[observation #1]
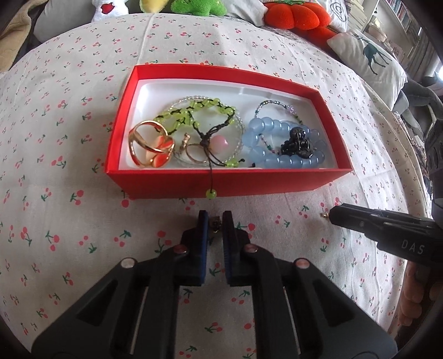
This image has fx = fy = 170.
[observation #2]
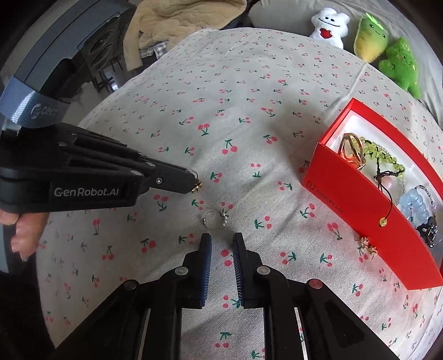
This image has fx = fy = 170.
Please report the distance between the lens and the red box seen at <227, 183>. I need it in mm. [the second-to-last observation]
The camera is 104 mm from the red box seen at <227, 183>.
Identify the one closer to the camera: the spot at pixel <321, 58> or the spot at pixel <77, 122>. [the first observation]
The nearer one is the spot at pixel <77, 122>.
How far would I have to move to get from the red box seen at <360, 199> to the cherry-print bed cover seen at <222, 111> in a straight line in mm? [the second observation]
I'd say 165 mm.
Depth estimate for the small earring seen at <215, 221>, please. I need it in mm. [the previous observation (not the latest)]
That's 122 mm.
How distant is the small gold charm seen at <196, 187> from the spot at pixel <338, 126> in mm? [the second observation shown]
They're about 130 mm apart.
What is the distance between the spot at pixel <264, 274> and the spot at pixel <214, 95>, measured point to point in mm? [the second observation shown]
It's about 215 mm.
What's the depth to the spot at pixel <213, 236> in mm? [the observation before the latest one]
Roughly 117 mm.
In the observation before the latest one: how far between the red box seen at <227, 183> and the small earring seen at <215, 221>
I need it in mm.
About 35 mm.
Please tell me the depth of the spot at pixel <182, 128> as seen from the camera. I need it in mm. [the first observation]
Estimated at 106 mm.
